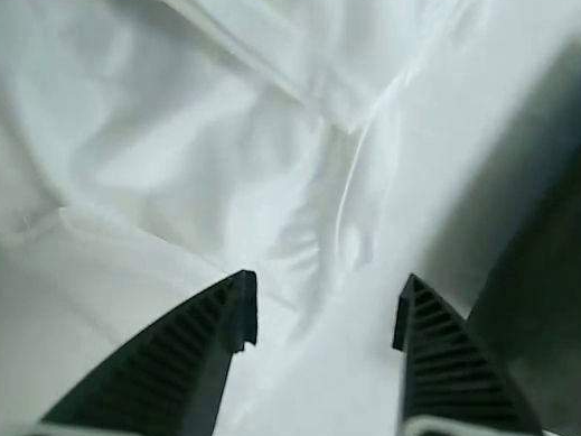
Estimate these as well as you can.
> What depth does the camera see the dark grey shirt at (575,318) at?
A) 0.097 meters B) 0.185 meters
B
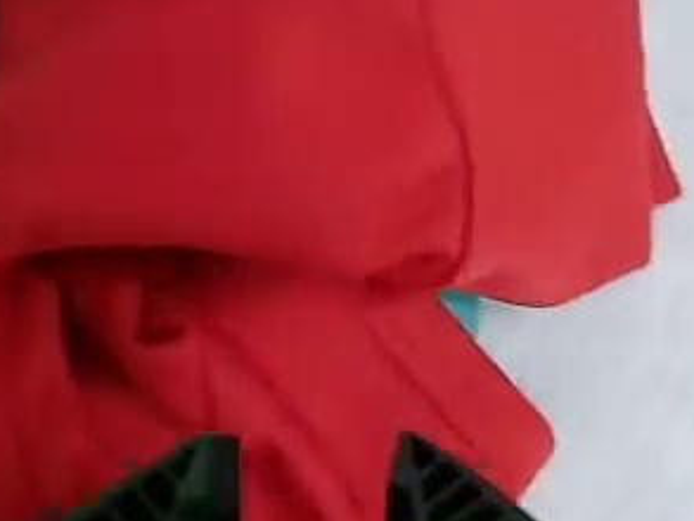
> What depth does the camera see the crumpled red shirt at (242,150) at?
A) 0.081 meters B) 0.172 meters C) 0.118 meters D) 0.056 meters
B
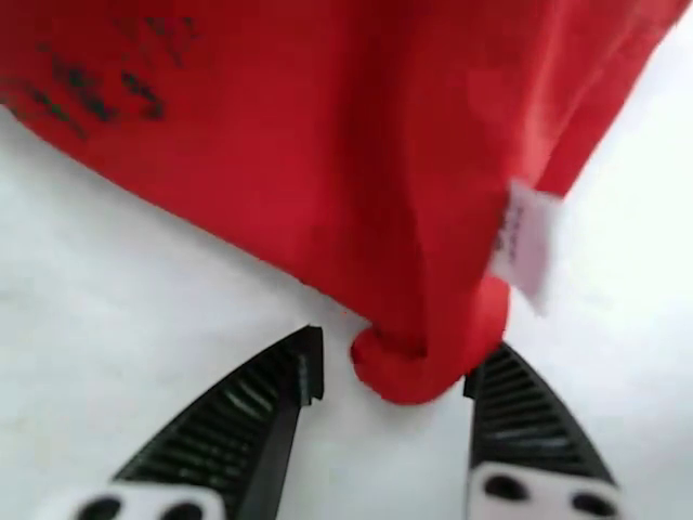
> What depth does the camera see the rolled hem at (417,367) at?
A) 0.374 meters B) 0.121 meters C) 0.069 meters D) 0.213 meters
B
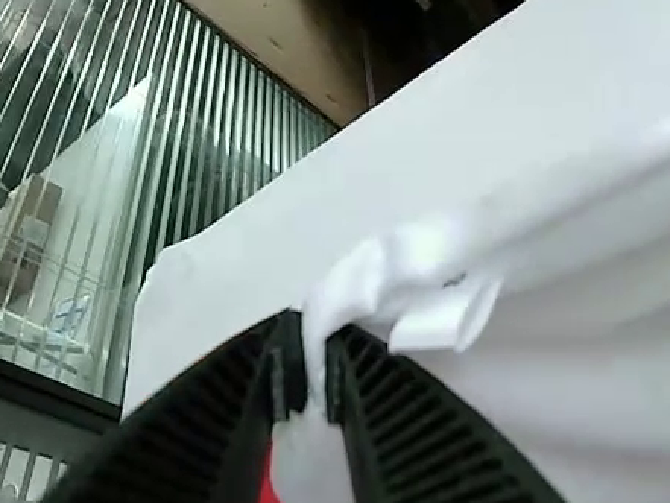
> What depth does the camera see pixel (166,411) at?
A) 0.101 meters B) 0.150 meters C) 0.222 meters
A
